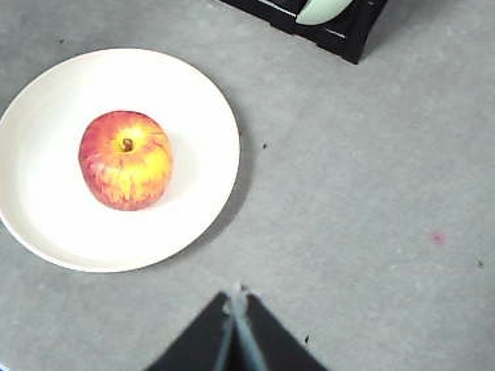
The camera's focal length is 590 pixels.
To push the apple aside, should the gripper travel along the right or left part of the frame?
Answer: Left
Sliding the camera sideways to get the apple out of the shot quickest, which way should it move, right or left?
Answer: Right
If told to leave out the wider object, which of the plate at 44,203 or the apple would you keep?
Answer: The apple
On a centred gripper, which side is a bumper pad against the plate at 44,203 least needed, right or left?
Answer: Right
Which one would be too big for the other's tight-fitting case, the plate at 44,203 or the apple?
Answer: The plate
